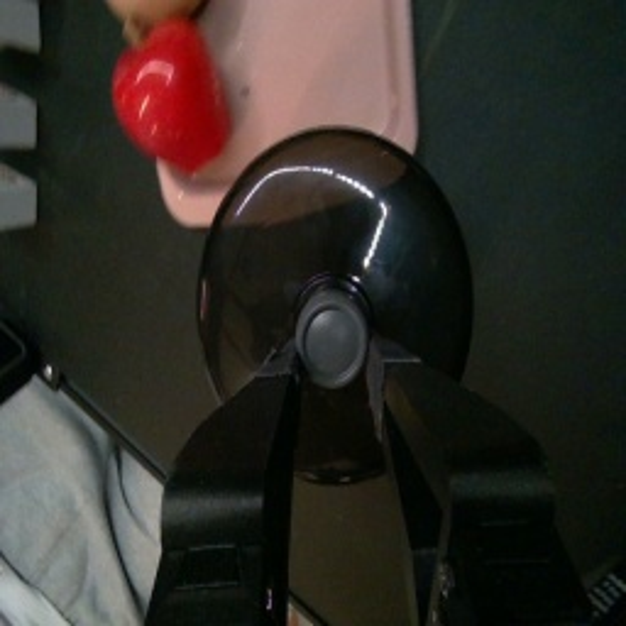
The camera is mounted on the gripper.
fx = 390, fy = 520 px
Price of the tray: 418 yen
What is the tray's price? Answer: The tray's price is 418 yen.
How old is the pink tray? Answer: Can't tell from the photo.
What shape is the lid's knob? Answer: The knob is round.
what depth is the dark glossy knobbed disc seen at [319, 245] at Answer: Maybe 13.9 cm.
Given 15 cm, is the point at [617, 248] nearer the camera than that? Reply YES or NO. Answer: NO
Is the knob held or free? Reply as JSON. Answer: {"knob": "held"}
